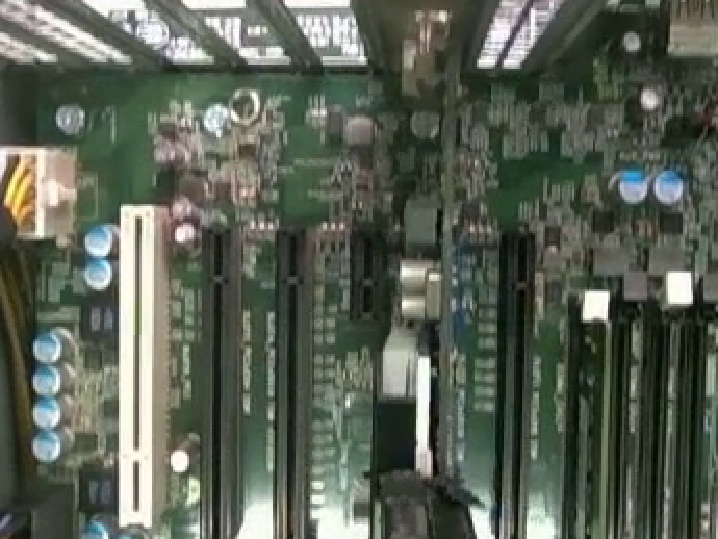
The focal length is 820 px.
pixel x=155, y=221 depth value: 22.3 cm
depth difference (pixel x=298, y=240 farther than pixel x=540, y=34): 5.5 cm
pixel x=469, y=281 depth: 22.6 cm
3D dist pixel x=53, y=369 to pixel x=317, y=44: 11.5 cm
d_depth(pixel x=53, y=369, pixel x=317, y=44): 3.1 cm
